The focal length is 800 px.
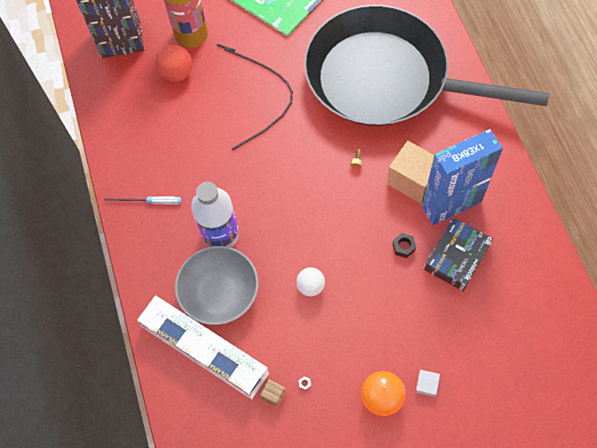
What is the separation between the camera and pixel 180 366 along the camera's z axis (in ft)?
3.88

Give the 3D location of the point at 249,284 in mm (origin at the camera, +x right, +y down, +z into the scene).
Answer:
(-75, 91, 1216)

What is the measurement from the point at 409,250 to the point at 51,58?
5.477 ft

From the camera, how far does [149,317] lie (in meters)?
1.18

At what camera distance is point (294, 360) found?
3.867 ft

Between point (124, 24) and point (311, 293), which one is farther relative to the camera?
point (124, 24)

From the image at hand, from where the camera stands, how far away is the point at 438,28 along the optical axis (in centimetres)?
141.1

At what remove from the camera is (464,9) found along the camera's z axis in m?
1.87

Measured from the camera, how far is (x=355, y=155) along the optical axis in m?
1.30

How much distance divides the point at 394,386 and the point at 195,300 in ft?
1.07

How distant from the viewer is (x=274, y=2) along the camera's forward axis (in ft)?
4.71

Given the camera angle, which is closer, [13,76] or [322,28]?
[322,28]

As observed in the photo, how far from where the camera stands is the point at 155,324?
1.17 m

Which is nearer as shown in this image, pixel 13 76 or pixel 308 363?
pixel 308 363

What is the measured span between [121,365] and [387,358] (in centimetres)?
98.1

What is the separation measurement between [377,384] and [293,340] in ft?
0.50

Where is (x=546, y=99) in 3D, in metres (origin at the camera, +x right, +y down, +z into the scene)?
(0.393, -0.197, 1.258)
